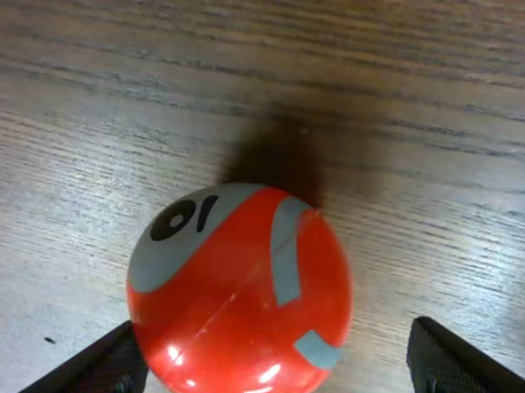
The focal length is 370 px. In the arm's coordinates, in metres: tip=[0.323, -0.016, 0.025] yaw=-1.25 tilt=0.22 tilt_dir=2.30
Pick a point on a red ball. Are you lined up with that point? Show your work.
Red ball: at (241, 288)
Where the gripper would land: (277, 338)
Offset right in the image: about -0.007 m
Offset up in the image: about 0.020 m
Image right, in the arm's axes = (cos(yaw), sin(yaw)) = (cos(-1.25), sin(-1.25)) = (0.315, -0.949)
Image up, in the arm's axes = (-sin(yaw), cos(yaw)) = (0.949, 0.315)
Move = offset right * image right + offset up * image up = -0.007 * (0.315, -0.949) + 0.020 * (0.949, 0.315) = (0.017, 0.013) m
New position = tip + move = (0.323, -0.016) + (0.017, 0.013) = (0.340, -0.003) m
Distance to move = sqrt(0.017^2 + 0.013^2) = 0.021 m
Lined up (within 0.02 m)? 0.021 >= 0.02, so no
